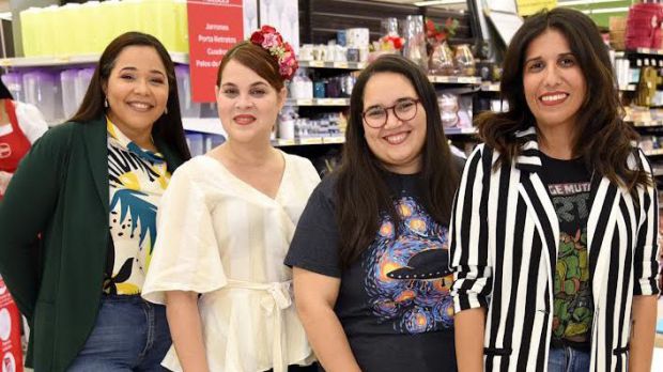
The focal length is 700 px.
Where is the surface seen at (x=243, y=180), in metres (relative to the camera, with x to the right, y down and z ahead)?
(-0.27, -0.02, 2.16)

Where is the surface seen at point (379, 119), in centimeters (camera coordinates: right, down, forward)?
(14, -19, 203)

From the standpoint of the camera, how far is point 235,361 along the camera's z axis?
209cm

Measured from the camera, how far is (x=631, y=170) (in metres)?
1.86

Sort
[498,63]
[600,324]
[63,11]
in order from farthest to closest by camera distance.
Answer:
[498,63], [63,11], [600,324]

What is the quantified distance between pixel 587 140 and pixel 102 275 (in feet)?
4.92

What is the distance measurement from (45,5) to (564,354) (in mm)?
4519

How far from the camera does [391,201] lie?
2035mm

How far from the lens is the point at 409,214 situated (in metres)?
2.03

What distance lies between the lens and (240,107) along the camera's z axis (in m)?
2.14

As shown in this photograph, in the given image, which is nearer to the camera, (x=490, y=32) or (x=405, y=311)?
(x=405, y=311)

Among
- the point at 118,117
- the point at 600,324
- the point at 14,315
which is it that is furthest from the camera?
the point at 14,315

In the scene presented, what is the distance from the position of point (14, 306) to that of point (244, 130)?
1.90m

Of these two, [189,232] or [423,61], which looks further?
[423,61]

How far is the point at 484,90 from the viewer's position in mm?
6199

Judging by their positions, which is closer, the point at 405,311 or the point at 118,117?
the point at 405,311

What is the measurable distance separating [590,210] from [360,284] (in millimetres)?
649

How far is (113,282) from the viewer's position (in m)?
2.27

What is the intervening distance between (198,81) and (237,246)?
7.19ft

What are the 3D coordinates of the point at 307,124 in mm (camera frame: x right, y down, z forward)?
(-166, -425, 4863)

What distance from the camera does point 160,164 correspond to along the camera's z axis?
8.24ft

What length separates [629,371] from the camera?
194 centimetres

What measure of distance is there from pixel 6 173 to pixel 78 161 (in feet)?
5.13
